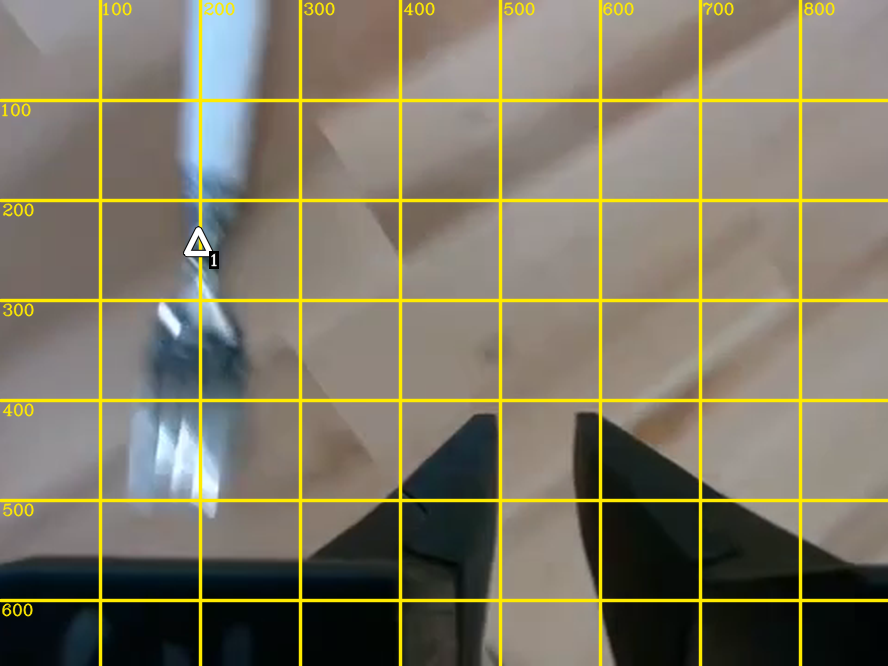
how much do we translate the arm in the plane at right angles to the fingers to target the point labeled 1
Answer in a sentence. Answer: The horizontal and vertical correction to target the point labeled 1 is 87 mm left and 25 mm up.
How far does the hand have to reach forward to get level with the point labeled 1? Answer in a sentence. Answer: The forward distance from the fingertips along the gripper's axis to the point labeled 1 is 61 mm.
